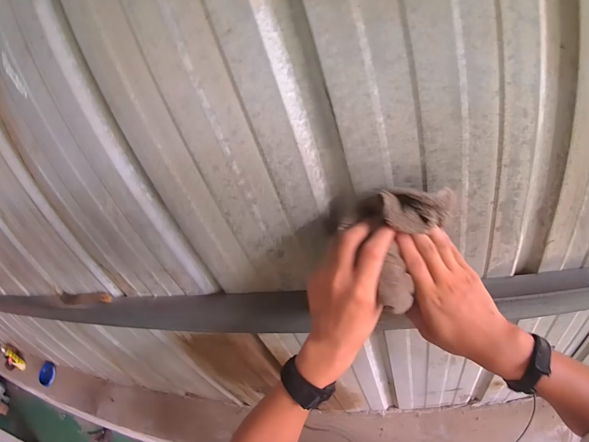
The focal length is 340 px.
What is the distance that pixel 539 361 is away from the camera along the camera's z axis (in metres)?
0.239

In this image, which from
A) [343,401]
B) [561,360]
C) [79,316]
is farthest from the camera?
[343,401]

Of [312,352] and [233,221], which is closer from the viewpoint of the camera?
[312,352]

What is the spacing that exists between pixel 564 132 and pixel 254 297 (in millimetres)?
444

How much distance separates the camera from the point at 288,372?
328mm

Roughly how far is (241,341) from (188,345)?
0.135 m

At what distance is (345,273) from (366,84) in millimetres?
165

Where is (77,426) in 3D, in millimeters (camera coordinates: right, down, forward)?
(-1608, 1393, 1731)

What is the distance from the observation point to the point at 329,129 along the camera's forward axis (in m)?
0.302

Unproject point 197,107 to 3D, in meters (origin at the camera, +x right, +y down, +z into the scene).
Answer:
(-0.090, -0.106, 0.296)

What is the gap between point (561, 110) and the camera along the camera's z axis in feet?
0.756

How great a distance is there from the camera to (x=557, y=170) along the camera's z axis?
267 millimetres

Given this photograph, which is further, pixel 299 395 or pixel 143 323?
pixel 143 323

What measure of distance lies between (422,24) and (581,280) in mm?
364

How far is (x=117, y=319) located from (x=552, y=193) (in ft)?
2.367

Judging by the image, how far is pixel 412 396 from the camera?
2.295ft

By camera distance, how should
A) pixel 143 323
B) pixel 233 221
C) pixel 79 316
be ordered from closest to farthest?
pixel 233 221 → pixel 143 323 → pixel 79 316

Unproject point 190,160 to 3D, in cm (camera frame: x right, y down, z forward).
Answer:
(-10.8, -6.4, 33.9)

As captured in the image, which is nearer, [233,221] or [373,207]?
[373,207]

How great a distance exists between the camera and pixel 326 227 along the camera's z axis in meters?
0.374

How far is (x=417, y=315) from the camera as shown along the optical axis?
0.312m

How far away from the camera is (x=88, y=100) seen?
307 millimetres

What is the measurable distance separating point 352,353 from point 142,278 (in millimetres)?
371
